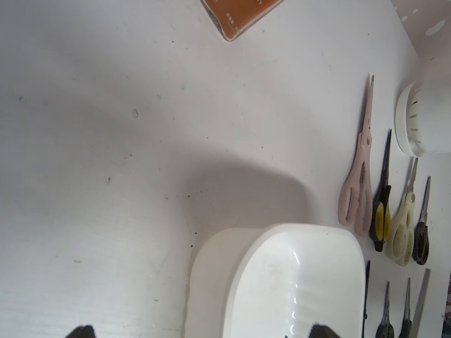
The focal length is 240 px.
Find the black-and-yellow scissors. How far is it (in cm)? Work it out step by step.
Location: (380, 223)
Opposite edges: (377, 250), (390, 143)
Size in pixels = sqrt((390 - 377)**2 + (250 - 143)**2) = 108 px
Real size ~ 16.2 cm
Depth = focal length * real size / size in pixels = 240 * 16.2 / 108 = 36.0 cm
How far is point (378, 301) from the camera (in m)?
0.386
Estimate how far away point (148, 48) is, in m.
0.171
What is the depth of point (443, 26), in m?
0.432
